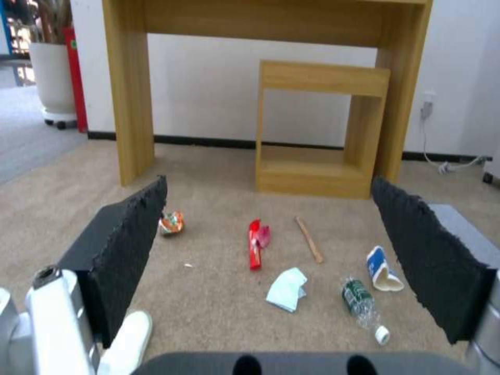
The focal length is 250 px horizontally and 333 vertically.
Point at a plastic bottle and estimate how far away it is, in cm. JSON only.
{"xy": [360, 302], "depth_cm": 67.1}
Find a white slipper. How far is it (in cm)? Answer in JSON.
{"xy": [122, 358], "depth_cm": 52.7}
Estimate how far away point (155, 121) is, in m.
1.799
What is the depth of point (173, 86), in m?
1.739
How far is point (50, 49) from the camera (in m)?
1.815
